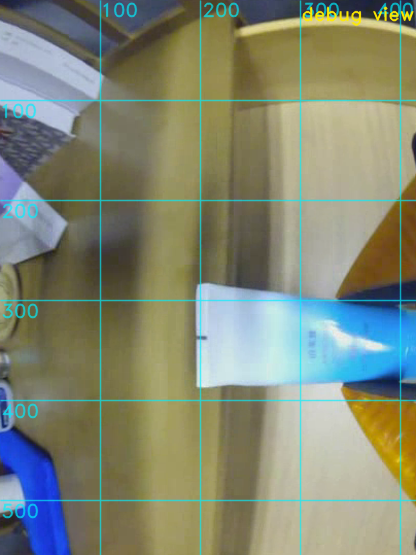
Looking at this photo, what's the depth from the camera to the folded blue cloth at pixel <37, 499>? Roughly 0.229 m.
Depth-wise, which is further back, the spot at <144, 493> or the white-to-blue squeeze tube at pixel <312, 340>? The spot at <144, 493>.
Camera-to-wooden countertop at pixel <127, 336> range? Roughly 0.206 m.
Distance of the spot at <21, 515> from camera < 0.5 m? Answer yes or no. Yes.
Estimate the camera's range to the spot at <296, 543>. Roughly 0.217 m.
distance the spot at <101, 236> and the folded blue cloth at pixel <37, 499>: Roughly 0.265 m.
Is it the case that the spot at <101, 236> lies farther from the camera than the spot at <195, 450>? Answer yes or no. Yes.
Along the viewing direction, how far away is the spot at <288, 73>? Roughly 0.253 m.
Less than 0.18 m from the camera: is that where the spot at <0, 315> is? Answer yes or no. No.
